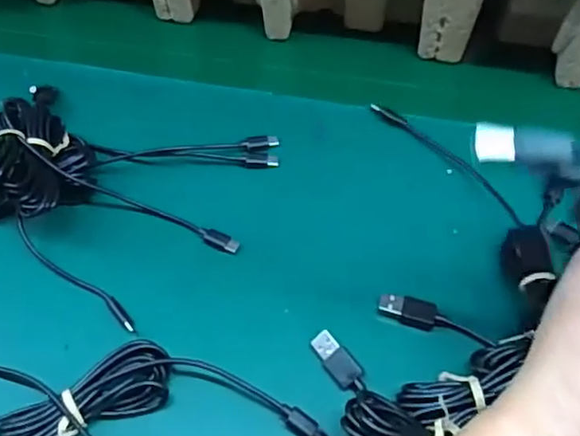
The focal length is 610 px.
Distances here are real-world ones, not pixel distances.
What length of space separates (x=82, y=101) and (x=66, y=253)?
0.139m

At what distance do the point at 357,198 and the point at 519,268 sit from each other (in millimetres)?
104

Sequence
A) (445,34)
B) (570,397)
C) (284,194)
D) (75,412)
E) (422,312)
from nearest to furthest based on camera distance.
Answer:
(570,397), (75,412), (422,312), (284,194), (445,34)

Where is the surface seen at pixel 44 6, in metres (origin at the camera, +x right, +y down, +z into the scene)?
(-0.235, -0.202, 0.546)

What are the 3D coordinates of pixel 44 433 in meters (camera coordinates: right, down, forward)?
(-0.127, 0.110, 0.310)

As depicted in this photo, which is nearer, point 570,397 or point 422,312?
point 570,397

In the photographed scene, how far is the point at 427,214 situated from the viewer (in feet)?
1.316

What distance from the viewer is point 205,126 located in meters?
0.450

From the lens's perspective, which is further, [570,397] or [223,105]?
[223,105]

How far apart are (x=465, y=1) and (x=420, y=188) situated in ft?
0.463

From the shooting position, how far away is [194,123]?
0.453 metres

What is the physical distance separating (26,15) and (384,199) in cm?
38.5

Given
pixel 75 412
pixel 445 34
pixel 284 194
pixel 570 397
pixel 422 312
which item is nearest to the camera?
pixel 570 397

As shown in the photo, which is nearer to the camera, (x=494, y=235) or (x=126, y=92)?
(x=494, y=235)

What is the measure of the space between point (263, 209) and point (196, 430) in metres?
0.140

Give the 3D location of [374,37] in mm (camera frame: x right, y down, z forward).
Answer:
(70, -152, 510)

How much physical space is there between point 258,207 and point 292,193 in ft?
0.082

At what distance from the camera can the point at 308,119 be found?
1.447 feet

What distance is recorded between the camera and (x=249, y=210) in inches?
15.60

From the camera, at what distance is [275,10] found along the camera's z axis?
1.564 feet

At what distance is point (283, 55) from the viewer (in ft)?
1.710

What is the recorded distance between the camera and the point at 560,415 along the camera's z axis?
0.244 m

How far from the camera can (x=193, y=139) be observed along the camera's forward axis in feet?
1.436
